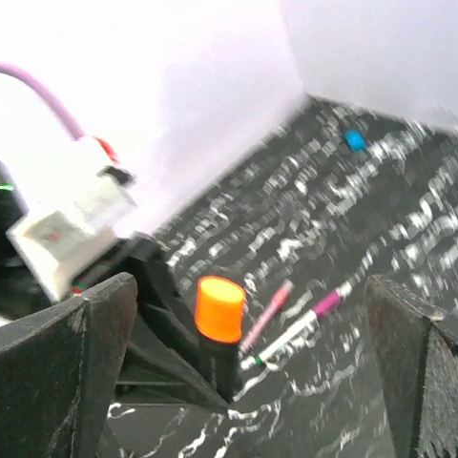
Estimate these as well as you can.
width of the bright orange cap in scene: 27 mm.
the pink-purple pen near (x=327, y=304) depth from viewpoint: 556 mm.
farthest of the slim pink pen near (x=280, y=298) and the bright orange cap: The slim pink pen.
